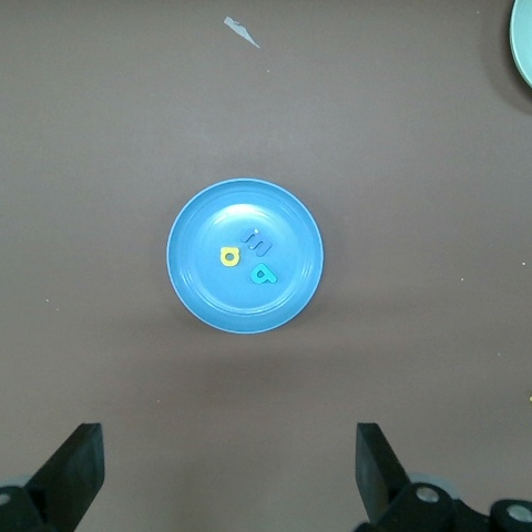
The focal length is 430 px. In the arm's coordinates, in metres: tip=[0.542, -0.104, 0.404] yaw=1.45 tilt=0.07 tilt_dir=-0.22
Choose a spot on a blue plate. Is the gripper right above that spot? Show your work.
Blue plate: at (244, 249)
Going straight down, the gripper lands at: (252, 269)
Offset right in the image ≈ -0.009 m
Offset up in the image ≈ 0.026 m
Image right, in the arm's axes = (cos(yaw), sin(yaw)) = (cos(1.45), sin(1.45)) = (0.121, 0.993)
Image up, in the arm's axes = (-sin(yaw), cos(yaw)) = (-0.993, 0.121)
Move = offset right × image right + offset up × image up = -0.009 × (0.121, 0.993) + 0.026 × (-0.993, 0.121) = (-0.027, -0.006) m
Goal = tip + move = (0.542, -0.104) + (-0.027, -0.006) = (0.515, -0.110) m
Length of the move = √((-0.027)² + (-0.006)²) = 0.028 m
Lined up (within 0.02 m)? 0.028 ≥ 0.02, so no
